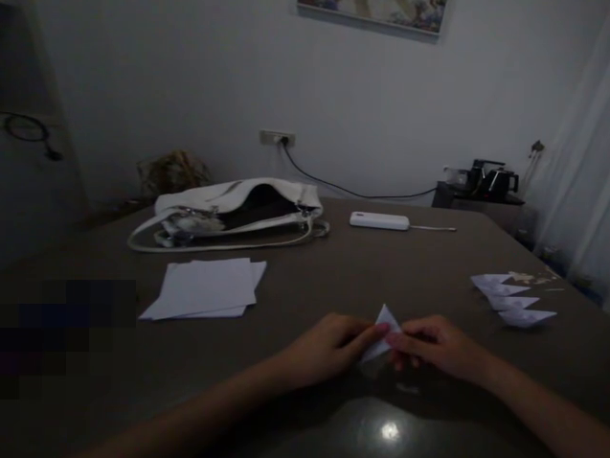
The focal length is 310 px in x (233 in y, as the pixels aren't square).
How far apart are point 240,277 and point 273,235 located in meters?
0.193

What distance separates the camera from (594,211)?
96.1cm

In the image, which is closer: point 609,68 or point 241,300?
point 241,300

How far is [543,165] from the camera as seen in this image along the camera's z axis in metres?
1.288

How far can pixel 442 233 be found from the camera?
2.395 feet

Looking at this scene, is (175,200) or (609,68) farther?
(609,68)

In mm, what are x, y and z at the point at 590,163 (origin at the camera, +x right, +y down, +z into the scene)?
(1194, -378, 986)

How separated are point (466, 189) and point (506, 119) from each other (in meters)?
0.520

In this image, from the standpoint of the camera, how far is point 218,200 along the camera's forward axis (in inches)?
27.77

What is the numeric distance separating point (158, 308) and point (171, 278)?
0.079 m

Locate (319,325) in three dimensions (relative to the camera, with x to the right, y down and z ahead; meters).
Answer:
(0.017, 0.126, 0.318)

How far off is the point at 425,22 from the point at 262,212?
1293 mm

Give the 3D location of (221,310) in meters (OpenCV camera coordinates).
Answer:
(-0.092, 0.133, 0.444)

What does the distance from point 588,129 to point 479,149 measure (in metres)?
0.510

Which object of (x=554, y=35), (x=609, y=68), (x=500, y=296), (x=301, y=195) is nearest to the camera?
(x=500, y=296)

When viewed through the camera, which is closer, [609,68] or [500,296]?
[500,296]

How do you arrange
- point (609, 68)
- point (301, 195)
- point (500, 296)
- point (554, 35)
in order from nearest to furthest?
point (500, 296)
point (301, 195)
point (609, 68)
point (554, 35)

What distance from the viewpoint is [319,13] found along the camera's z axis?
4.119 feet

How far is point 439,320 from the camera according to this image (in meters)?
0.304

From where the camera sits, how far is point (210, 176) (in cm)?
170.9

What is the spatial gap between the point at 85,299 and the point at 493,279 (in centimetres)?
58.2

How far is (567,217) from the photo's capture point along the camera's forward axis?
3.670 ft

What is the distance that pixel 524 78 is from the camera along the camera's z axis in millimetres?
1145
